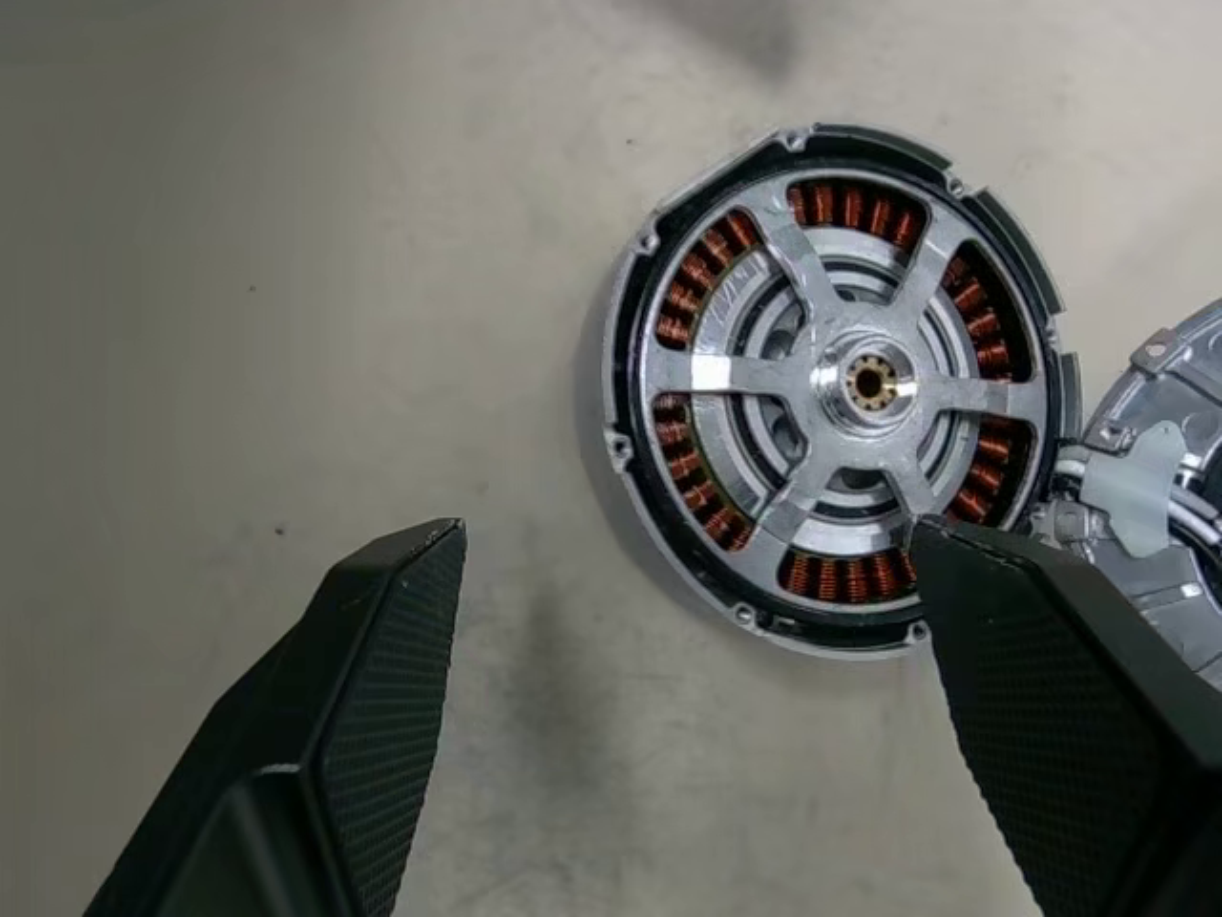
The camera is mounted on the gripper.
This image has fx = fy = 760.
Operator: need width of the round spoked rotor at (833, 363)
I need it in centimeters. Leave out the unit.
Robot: 8.7
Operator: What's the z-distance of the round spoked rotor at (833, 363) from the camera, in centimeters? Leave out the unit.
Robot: 13.5
